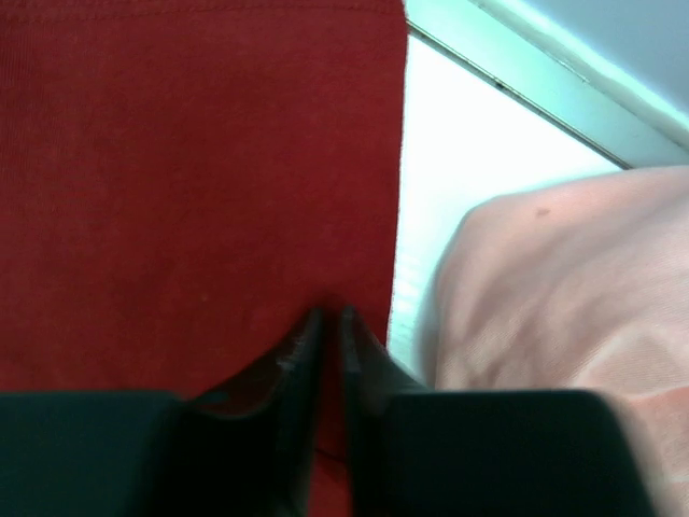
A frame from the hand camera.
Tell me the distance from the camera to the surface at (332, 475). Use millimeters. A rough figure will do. 149mm.
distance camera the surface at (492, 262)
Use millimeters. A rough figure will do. 149mm.
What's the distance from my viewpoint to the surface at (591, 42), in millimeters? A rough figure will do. 167mm.
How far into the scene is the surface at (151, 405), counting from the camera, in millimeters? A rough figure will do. 41mm.
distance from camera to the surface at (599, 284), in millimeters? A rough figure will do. 124mm.
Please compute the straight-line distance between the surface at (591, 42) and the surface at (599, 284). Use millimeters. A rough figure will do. 105mm.
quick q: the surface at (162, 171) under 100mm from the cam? Nope.
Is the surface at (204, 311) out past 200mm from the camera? Nope.
